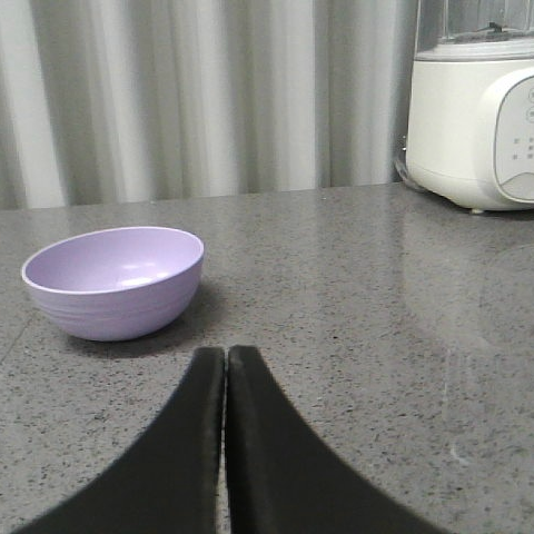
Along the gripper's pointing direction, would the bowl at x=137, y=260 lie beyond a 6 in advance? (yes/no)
Yes.

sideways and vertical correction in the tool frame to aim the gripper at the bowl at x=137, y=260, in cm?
left 7.4, down 10.8

